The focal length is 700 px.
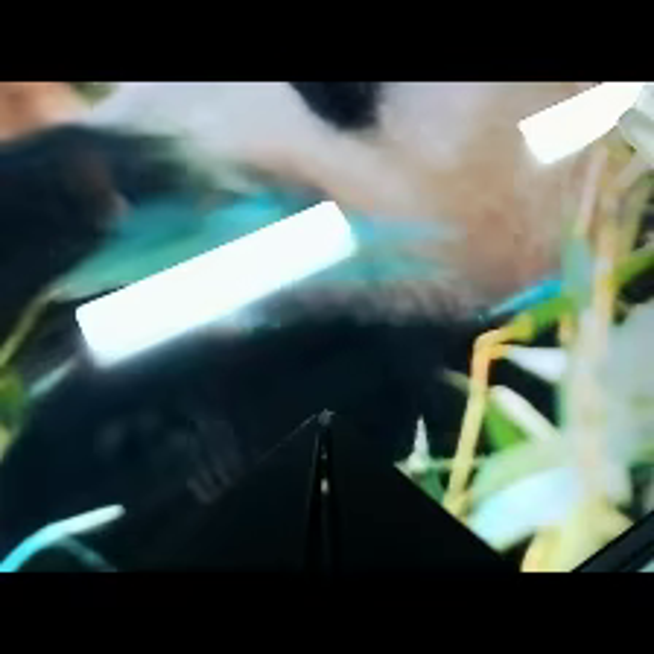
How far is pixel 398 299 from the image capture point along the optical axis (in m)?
0.508

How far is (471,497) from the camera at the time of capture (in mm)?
466

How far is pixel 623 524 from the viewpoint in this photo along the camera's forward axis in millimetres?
481

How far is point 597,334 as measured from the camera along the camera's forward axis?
52.3cm

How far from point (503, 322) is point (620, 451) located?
12.1cm

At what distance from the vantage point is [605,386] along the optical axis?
1.673ft

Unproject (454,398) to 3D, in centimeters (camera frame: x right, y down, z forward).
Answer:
(10.4, 4.2, 48.7)

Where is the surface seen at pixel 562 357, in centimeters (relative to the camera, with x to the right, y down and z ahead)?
(18.8, 1.4, 51.1)

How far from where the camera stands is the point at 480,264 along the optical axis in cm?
52.9

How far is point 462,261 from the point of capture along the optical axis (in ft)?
1.734

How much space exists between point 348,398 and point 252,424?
0.223ft

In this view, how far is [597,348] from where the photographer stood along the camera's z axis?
20.43 inches

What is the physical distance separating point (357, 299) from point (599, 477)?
0.209 meters

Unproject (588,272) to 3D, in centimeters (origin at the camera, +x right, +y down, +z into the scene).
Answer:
(21.9, -5.1, 54.1)

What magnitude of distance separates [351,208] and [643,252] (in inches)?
9.37

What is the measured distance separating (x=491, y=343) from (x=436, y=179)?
14.0cm

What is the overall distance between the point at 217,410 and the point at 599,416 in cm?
27.1

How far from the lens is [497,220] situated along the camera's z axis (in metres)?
0.546
